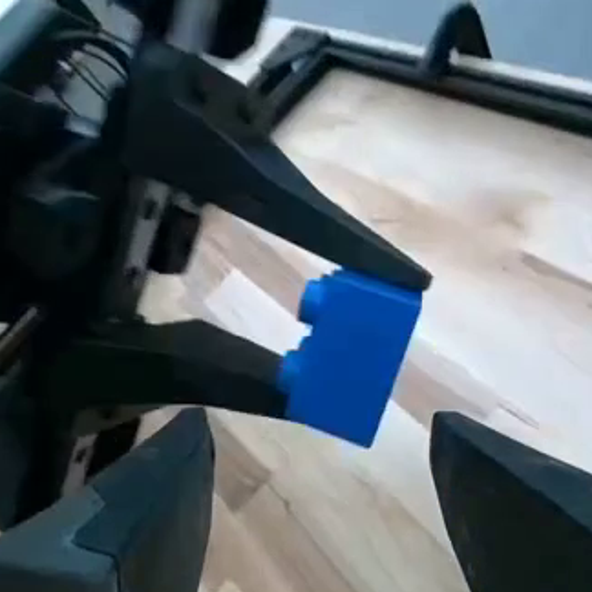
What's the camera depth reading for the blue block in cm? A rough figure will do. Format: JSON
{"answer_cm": 12}
